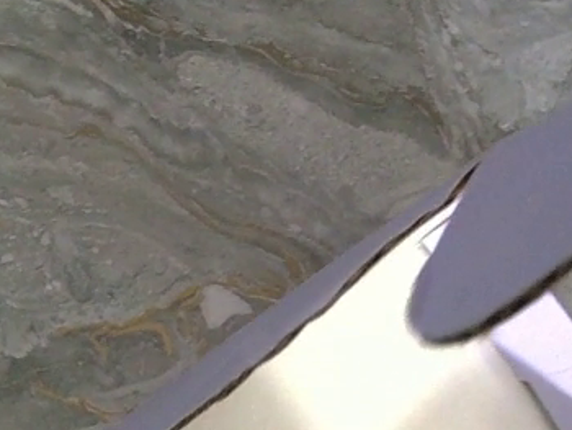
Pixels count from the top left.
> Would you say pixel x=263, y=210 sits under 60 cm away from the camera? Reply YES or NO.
YES
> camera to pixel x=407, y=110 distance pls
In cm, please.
38.2 cm
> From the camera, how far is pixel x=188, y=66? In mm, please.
317 mm
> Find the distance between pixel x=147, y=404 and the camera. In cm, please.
22.2 cm
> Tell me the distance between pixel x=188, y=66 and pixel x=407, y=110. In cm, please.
13.5 cm
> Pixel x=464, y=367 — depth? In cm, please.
30.4 cm
